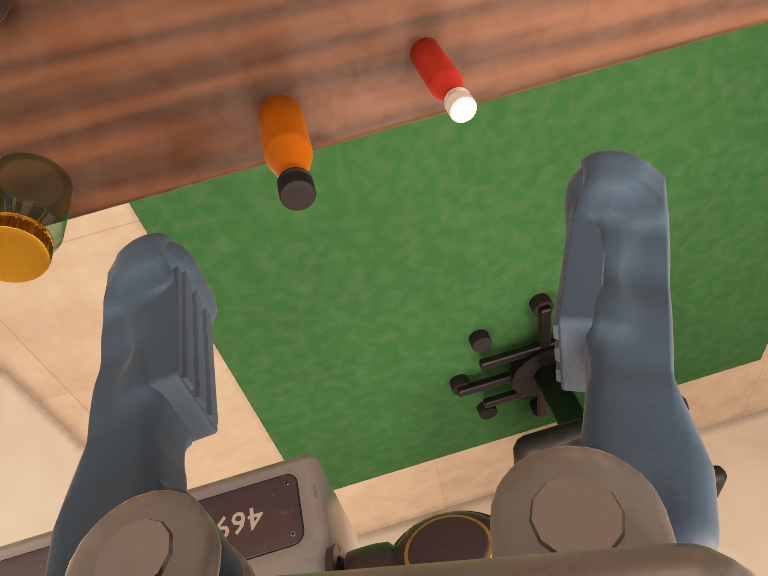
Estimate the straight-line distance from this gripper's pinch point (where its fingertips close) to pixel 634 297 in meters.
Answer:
0.053

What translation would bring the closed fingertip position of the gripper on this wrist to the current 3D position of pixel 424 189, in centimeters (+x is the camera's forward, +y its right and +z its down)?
(144.0, 10.5, -24.3)

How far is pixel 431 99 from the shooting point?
0.578 m

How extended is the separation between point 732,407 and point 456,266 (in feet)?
6.204

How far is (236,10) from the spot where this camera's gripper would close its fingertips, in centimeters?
43.6

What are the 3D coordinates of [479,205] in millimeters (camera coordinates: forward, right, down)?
(1642, 258, -223)

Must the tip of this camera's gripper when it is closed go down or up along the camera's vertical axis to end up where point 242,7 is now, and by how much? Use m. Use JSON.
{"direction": "up", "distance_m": 0.214}

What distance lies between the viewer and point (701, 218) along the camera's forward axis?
1.882 m

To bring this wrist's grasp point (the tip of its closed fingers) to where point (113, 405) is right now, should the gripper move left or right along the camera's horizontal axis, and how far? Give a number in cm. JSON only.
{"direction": "left", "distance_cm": 4.0}

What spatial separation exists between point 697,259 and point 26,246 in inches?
79.96

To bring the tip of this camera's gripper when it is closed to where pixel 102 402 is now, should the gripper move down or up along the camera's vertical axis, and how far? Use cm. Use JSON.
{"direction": "down", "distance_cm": 2.8}

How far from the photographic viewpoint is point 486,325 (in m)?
2.000

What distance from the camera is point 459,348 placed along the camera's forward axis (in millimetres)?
2051

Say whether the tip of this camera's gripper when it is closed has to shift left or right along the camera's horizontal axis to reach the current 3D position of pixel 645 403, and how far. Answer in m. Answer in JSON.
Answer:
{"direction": "right", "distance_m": 0.033}

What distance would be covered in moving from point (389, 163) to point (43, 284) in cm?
90.9

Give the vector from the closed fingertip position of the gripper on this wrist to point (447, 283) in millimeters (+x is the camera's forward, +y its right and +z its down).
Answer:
(1698, 192, -3)

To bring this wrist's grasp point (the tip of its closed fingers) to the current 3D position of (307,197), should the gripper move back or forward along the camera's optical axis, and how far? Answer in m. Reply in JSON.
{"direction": "forward", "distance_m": 0.341}

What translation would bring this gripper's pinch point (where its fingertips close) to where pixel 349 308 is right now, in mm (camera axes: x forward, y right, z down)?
(1676, -101, 71)

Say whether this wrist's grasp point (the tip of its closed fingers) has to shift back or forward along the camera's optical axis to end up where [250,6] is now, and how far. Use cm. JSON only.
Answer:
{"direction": "forward", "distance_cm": 36.3}

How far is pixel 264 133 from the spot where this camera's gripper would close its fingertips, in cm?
41.5
